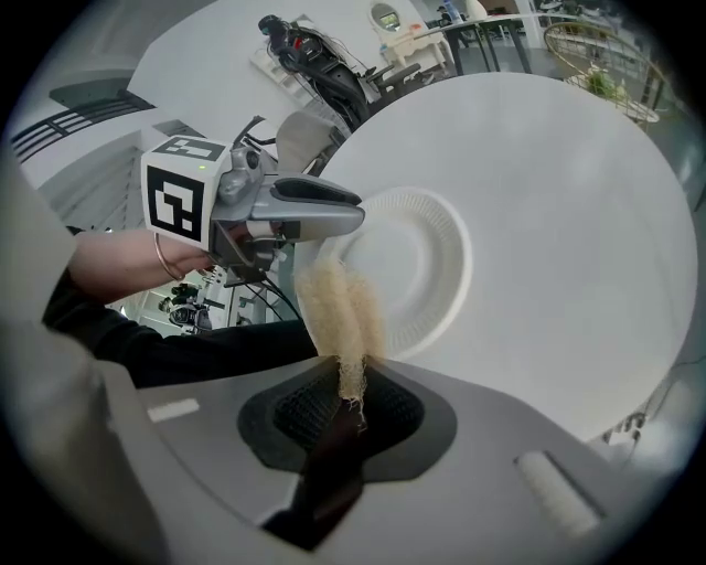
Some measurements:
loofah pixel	(337,309)
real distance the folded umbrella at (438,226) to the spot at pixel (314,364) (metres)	Folded umbrella not visible.
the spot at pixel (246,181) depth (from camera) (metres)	0.104
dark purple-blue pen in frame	No.
